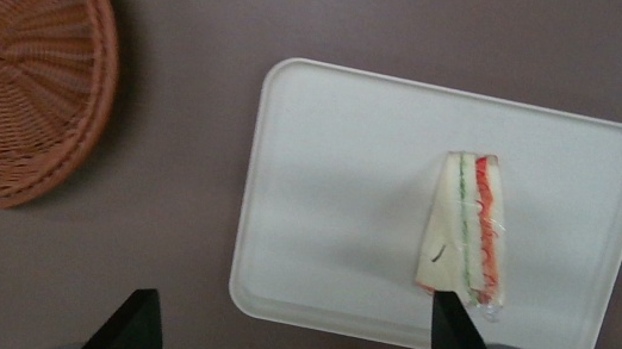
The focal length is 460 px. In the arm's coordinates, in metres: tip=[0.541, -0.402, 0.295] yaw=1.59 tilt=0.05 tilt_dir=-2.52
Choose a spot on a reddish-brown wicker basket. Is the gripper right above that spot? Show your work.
Reddish-brown wicker basket: pixel (33, 33)
Going straight down, the gripper lands at: (329, 164)
Gap right in the image ~ -0.271 m
Gap up in the image ~ 0.128 m
Image right, in the arm's axes = (cos(yaw), sin(yaw)) = (cos(1.59), sin(1.59)) = (-0.019, 1.000)
Image up, in the arm's axes = (-sin(yaw), cos(yaw)) = (-1.000, -0.019)
Move = gap right * image right + gap up * image up = -0.271 * (-0.019, 1.000) + 0.128 * (-1.000, -0.019) = (-0.123, -0.273) m
New position = tip + move = (0.541, -0.402) + (-0.123, -0.273) = (0.418, -0.675) m
Distance to move = sqrt((-0.123)**2 + (-0.273)**2) = 0.299 m
Lined up (within 0.02 m)? 0.299 >= 0.02, so no
